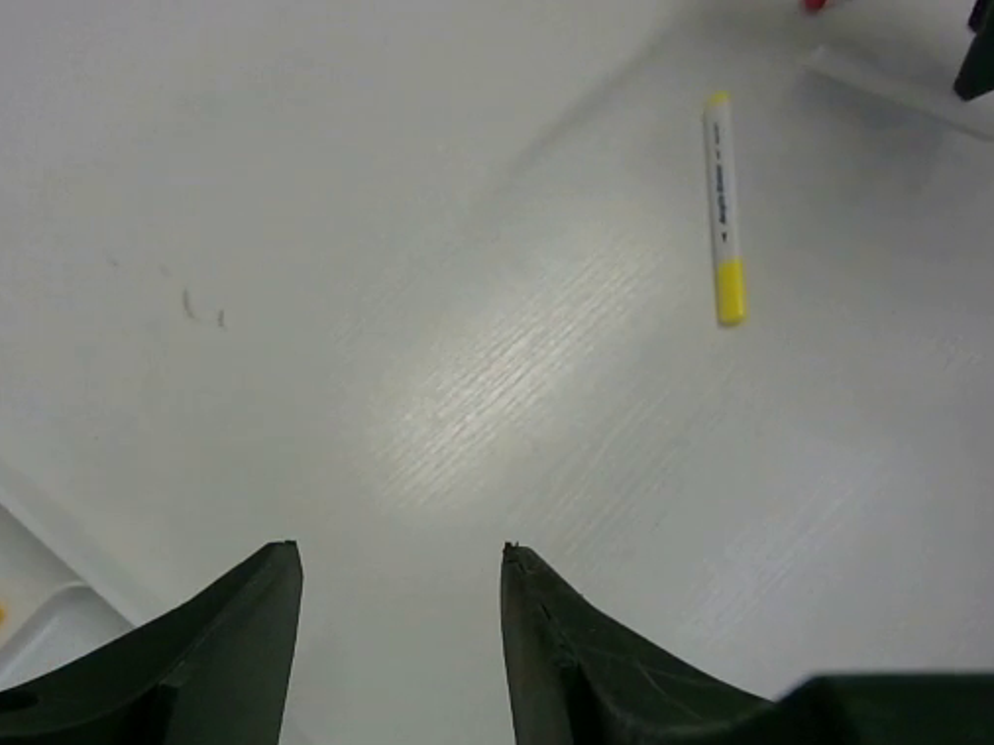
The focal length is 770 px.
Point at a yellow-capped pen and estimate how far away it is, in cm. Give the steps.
Pixel: (727, 260)
Edge pixels: (716, 95), (732, 325)
Size in the image = √((732 - 716)² + (325 - 95)²) = 231 px
True size ≈ 12.5 cm
Depth = focal length · true size / size in the image = 770 · 12.5 / 231 = 41.7 cm
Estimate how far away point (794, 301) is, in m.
0.399
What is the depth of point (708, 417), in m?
0.384
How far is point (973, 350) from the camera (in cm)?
41.1
